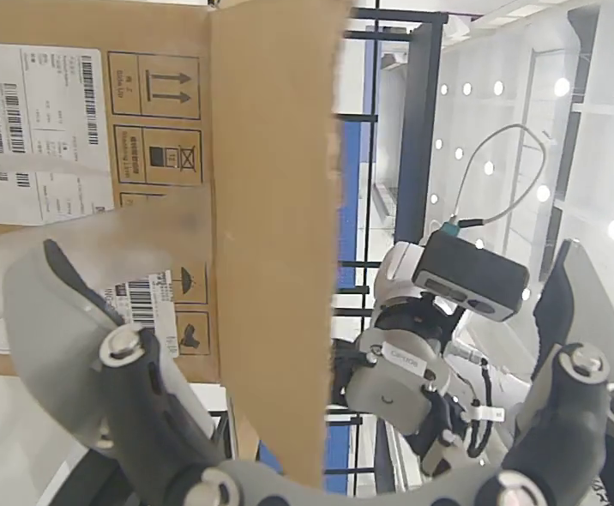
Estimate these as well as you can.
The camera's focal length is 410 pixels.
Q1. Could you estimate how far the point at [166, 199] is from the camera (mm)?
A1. 238 mm

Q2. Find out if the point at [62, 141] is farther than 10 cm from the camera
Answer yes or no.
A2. yes

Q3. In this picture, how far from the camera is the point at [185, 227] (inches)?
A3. 9.3 in

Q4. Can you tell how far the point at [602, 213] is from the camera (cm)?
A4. 342.1 cm

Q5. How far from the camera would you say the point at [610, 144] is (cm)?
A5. 331.3 cm

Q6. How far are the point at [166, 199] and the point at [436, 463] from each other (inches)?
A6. 9.0 in

